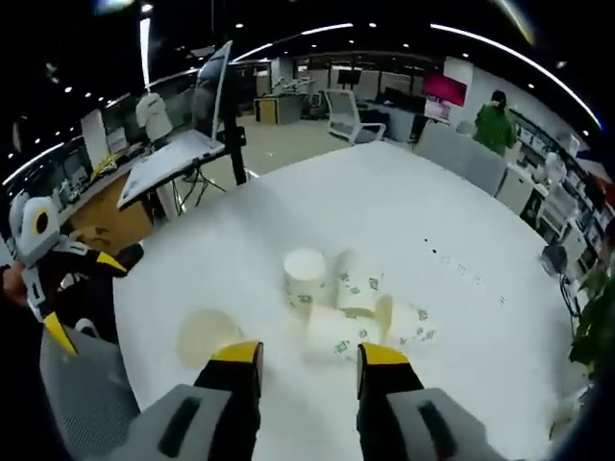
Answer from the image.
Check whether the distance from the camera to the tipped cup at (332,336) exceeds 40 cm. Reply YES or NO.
NO.

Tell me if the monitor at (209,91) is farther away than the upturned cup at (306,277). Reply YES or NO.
YES.

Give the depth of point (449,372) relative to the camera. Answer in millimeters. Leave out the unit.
194

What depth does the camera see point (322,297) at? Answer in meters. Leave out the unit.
0.247

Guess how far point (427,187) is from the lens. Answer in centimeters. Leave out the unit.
56.0

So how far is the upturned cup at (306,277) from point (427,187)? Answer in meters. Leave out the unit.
0.560

